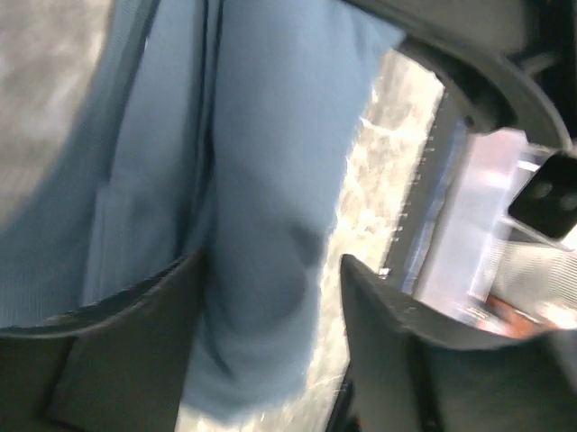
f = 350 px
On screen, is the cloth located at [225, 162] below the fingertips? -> no
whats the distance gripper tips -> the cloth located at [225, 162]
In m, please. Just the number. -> 0.045
